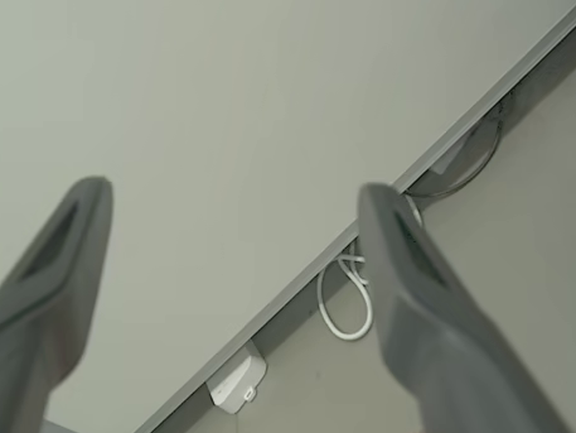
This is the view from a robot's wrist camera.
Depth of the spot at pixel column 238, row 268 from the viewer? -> 32.2 inches.
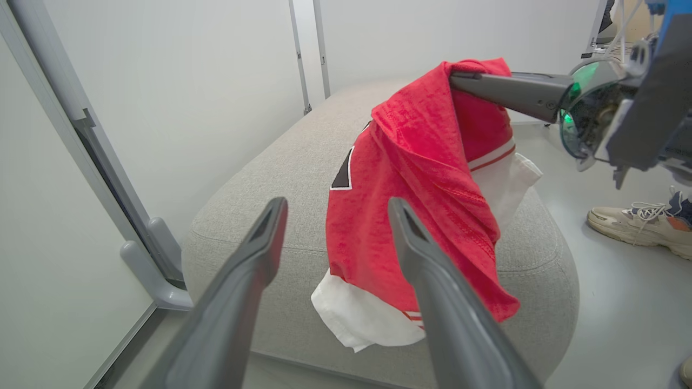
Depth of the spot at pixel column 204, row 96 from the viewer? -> 28.6 inches.
